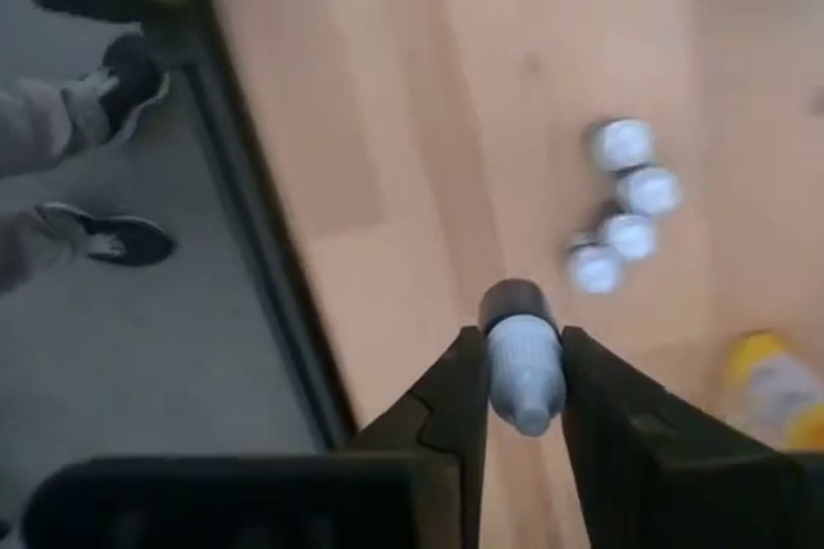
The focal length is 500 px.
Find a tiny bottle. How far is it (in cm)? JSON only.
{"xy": [795, 417], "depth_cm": 18.8}
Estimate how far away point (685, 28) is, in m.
0.196
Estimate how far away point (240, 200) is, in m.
0.226
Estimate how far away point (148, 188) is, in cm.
102.0
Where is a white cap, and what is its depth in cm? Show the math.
Position in the image: (623, 139)
Opposite edges: (622, 119), (622, 168)
Span in the image = 168 − 119 = 49 px
Actual span ≈ 1.7 cm
Distance = focal length × actual span / span in the image = 500 × 1.7 / 49 = 17.3 cm
